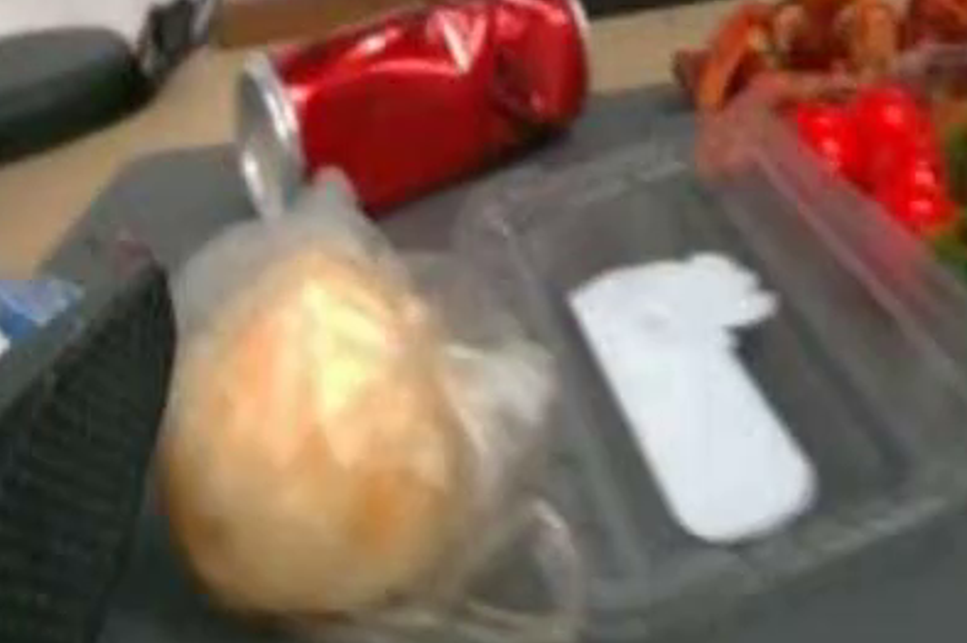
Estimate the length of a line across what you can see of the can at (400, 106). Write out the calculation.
True size ≈ 14.7 cm
Edges: (239, 158), (585, 47)
Apparent size = √((585 - 239)² + (158 - 47)²) = 363 px
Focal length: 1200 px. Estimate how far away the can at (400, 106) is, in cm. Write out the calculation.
Depth = focal length · true size / apparent size = 1200 · 14.7 / 363 = 48.6 cm
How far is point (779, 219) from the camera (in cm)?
38.7
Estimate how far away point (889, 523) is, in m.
0.27
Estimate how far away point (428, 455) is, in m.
0.26
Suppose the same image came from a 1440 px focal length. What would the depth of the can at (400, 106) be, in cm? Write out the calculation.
Depth = focal length · true size / apparent size = 1440 · 14.7 / 363 = 58.3 cm
